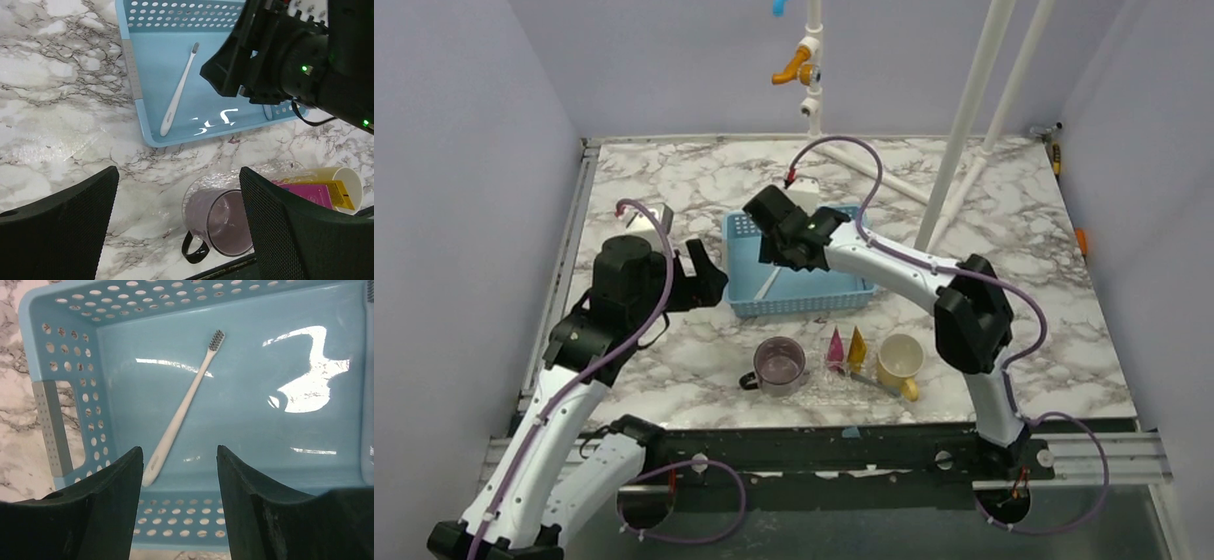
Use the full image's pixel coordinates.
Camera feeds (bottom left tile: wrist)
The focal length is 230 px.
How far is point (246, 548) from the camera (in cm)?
7.4
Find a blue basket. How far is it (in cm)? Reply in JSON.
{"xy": [53, 426], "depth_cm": 18.4}
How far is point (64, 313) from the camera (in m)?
0.20
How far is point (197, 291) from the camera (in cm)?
19.1
